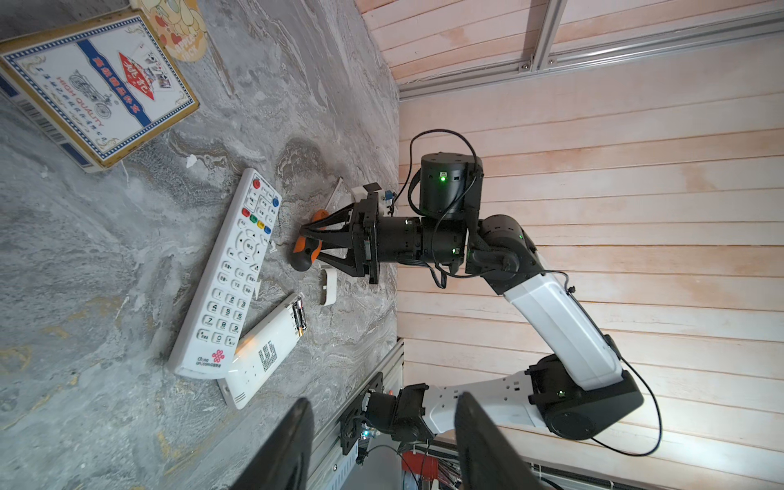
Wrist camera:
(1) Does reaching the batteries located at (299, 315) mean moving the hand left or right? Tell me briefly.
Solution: Left, that's it.
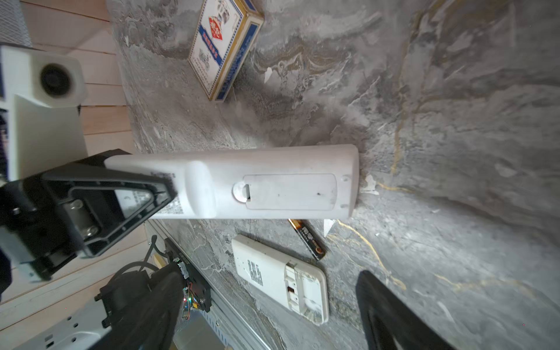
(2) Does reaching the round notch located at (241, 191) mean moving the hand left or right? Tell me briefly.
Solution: Left, that's it.
